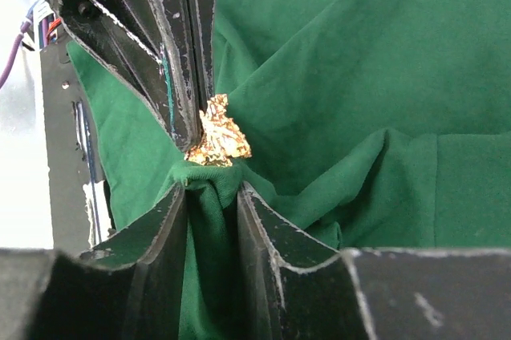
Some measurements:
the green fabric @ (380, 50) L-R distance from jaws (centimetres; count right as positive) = 12
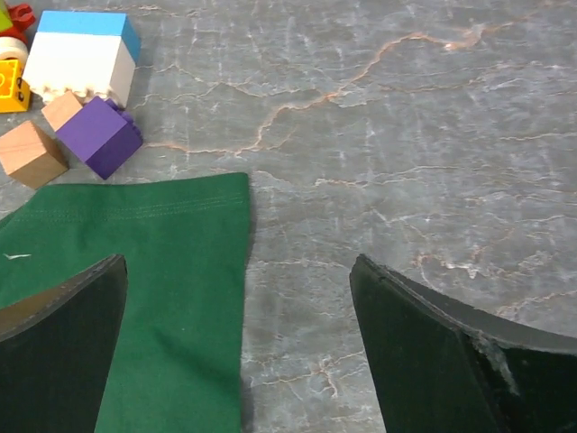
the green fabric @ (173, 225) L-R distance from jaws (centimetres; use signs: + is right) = -4
